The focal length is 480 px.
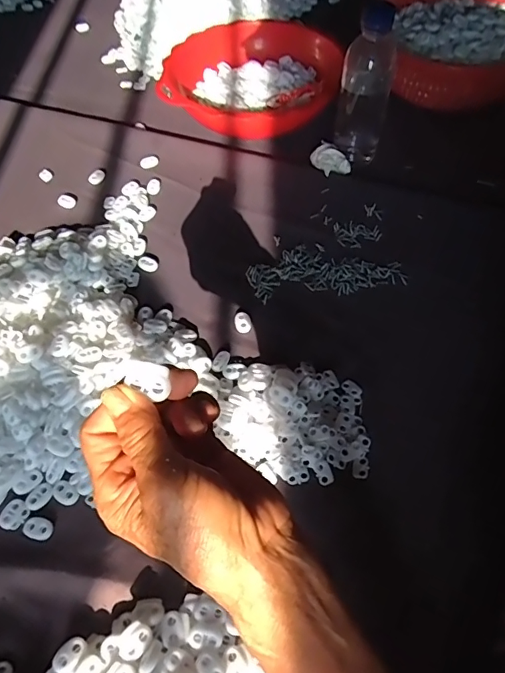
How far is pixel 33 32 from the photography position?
2.903 feet

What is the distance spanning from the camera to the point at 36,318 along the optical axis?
46.2 cm

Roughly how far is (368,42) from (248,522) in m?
0.515

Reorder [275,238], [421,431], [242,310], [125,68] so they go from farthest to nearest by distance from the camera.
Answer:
[125,68] → [275,238] → [242,310] → [421,431]

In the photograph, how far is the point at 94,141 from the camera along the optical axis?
2.121ft

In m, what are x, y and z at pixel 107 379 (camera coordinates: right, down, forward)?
(-0.127, 0.038, 0.425)

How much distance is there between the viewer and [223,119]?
592mm

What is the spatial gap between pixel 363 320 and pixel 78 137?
46.2cm

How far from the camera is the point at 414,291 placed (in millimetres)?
497

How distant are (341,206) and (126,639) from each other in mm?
470

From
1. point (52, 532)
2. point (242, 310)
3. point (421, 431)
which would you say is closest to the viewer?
point (52, 532)

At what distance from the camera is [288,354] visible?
1.488 ft

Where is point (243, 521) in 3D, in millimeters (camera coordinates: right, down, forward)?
(-4, 80, 208)

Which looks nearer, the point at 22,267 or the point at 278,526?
the point at 278,526

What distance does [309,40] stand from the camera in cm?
68.1

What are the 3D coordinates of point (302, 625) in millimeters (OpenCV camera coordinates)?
(22, 126, 210)

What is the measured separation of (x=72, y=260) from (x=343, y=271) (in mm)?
279

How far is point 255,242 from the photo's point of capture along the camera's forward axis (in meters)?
0.538

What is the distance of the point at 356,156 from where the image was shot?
632 mm

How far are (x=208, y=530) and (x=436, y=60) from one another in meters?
0.630

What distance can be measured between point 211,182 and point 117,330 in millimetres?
252

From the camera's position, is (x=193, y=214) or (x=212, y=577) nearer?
(x=212, y=577)

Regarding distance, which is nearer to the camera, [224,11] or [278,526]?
[278,526]
